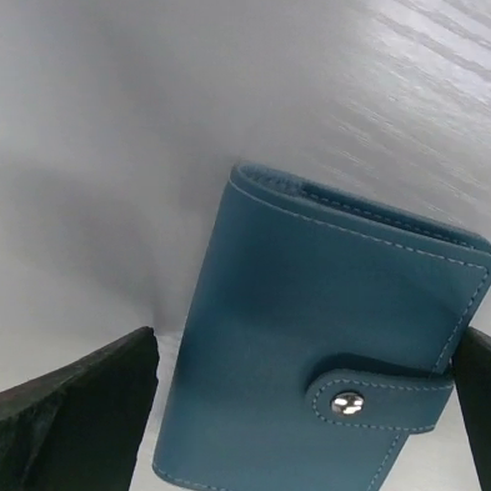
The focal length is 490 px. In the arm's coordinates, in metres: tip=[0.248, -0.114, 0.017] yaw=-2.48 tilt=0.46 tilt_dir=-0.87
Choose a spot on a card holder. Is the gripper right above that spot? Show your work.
Card holder: at (294, 341)
Going straight down, the gripper lands at: (306, 336)
Gap right in the picture ~ -0.003 m
Gap up in the picture ~ 0.011 m
Picture right, in the arm's axes = (cos(yaw), sin(yaw)) = (cos(-2.48), sin(-2.48)) = (-0.789, -0.614)
Picture up, in the arm's axes = (-sin(yaw), cos(yaw)) = (0.614, -0.789)
Move = gap right * picture right + gap up * picture up = -0.003 * (-0.789, -0.614) + 0.011 * (0.614, -0.789) = (0.009, -0.007) m
Goal = tip + move = (0.248, -0.114) + (0.009, -0.007) = (0.257, -0.121) m
Length of the move = sqrt(0.009**2 + (-0.007)**2) = 0.011 m
Lined up (within 0.02 m)? 0.011 < 0.02, so yes
